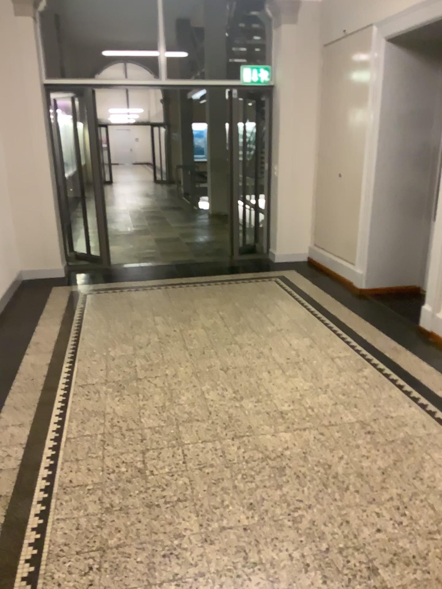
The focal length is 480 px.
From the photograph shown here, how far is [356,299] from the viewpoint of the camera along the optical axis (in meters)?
4.68

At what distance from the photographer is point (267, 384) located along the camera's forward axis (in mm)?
3156

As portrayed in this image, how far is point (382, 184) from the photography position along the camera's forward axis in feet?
15.2

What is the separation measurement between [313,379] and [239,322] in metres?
1.15

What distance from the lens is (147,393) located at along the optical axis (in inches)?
120

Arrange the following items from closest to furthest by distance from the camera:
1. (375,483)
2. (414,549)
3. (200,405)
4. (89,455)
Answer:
1. (414,549)
2. (375,483)
3. (89,455)
4. (200,405)

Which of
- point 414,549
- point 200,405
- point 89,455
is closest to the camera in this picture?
point 414,549

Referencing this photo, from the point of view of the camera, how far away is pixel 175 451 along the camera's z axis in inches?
97.6

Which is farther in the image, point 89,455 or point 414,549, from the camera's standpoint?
point 89,455

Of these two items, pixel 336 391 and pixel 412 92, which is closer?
pixel 336 391

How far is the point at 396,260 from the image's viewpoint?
4.88 m

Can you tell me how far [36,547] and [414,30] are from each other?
4.38m

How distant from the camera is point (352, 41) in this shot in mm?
4816

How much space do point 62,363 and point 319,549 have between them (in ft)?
7.42

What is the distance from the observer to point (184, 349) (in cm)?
368

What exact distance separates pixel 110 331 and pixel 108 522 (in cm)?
216

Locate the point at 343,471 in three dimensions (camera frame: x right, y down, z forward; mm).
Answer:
(587, 877, 2307)

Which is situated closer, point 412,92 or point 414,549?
point 414,549

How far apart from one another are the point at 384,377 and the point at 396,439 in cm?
70

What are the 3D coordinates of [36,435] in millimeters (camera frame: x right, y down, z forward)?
(-995, 798, 2627)

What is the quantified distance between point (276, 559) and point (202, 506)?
40 cm

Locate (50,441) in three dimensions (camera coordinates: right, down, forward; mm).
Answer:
(-900, 817, 2568)

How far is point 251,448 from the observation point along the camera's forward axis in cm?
249
